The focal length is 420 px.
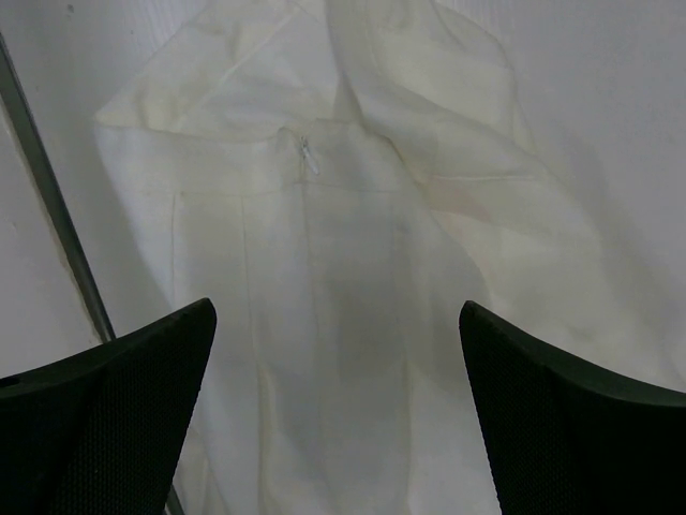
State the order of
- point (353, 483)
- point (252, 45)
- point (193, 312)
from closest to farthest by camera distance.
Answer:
point (193, 312), point (252, 45), point (353, 483)

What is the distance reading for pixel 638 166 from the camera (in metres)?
0.258

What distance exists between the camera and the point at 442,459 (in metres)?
0.336

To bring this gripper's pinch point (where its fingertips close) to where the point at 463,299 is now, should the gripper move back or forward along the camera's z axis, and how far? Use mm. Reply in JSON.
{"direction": "forward", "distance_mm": 109}

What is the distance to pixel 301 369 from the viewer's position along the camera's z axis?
0.311 meters

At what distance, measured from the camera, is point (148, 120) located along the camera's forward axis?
0.255m

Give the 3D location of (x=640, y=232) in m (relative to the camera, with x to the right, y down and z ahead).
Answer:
(0.188, -0.014, 0.271)

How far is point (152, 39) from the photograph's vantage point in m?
0.240

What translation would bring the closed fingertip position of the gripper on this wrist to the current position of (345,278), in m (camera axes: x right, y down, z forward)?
(0.001, -0.003, 0.133)

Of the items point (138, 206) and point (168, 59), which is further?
point (138, 206)

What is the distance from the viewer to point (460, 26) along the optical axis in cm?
23.4

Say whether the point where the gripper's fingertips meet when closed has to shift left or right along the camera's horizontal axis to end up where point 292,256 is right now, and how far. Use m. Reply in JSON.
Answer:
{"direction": "left", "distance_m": 0.035}

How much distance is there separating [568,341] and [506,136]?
130 millimetres

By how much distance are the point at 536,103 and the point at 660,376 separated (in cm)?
22.2

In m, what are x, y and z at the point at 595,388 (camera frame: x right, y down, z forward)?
(0.042, 0.023, 0.072)

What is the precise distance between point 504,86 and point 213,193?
18.9cm

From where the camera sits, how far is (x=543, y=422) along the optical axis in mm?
83

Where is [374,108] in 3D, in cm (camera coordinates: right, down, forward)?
(1.3, -8.6, 24.9)

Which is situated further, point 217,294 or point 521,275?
point 217,294

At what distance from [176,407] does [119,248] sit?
20.5 cm

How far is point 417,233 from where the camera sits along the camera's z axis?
0.858ft

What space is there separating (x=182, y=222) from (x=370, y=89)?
14.7 cm

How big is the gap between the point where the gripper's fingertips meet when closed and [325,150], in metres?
0.137

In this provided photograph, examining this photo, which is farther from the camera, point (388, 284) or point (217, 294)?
point (217, 294)

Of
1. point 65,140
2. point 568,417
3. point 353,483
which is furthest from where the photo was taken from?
point 353,483

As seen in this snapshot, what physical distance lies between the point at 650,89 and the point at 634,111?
1.4cm

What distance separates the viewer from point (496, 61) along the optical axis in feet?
0.786
